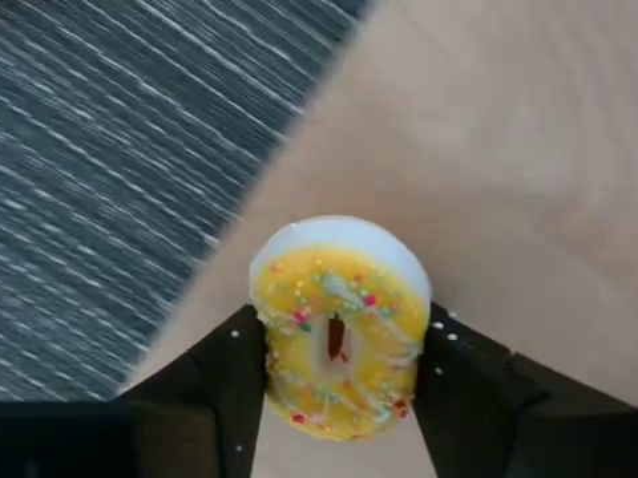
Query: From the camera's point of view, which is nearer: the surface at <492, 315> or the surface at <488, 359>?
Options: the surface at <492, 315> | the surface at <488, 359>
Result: the surface at <488, 359>
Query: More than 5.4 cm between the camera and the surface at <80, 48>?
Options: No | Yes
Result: Yes
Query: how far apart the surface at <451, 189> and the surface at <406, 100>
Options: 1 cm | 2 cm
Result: 2 cm
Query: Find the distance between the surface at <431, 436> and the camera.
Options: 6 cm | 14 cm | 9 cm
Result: 9 cm
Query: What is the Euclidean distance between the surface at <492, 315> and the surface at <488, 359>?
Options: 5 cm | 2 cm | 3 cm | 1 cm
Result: 3 cm
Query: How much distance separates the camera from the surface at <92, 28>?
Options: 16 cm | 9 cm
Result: 9 cm
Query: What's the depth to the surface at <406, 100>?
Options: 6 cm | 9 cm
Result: 9 cm
